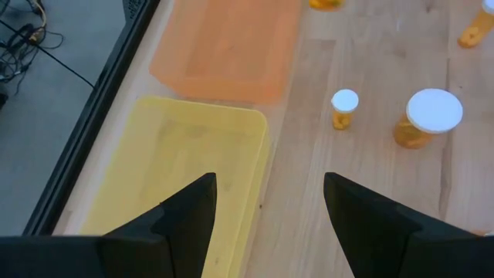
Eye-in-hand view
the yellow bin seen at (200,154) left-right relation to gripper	left
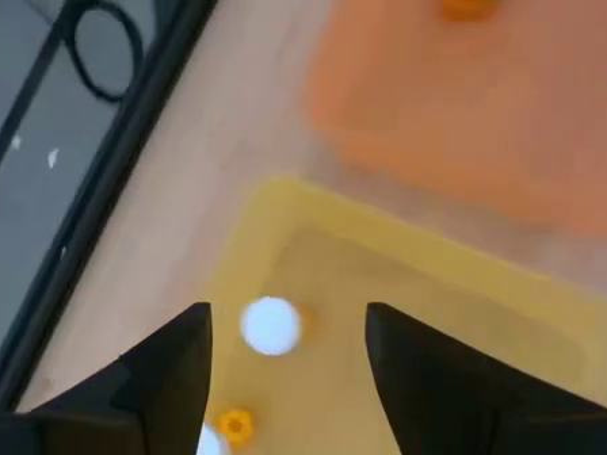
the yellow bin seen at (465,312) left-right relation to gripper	right
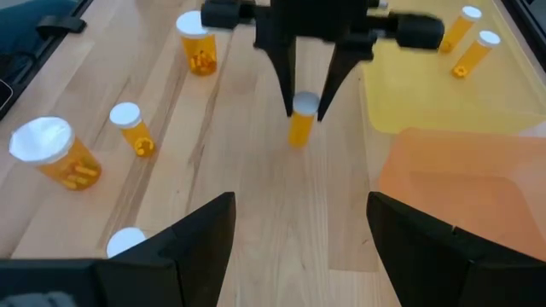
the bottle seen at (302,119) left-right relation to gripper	right
